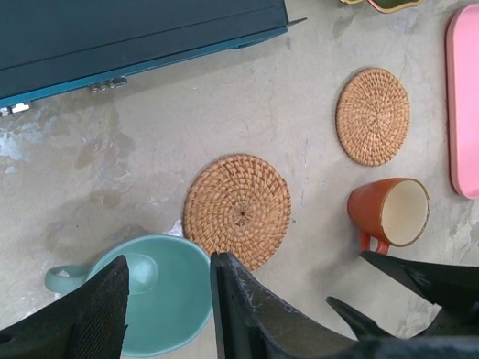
In image pixels, stepping by dx = x of the small cup at [388, 204] minus x of the teal cup at [169, 295] moves you which way, right or left? Answer: Right.
Looking at this photo, which side of the small cup at [388, 204] holds the teal cup at [169, 295], right or left? Answer: Left.
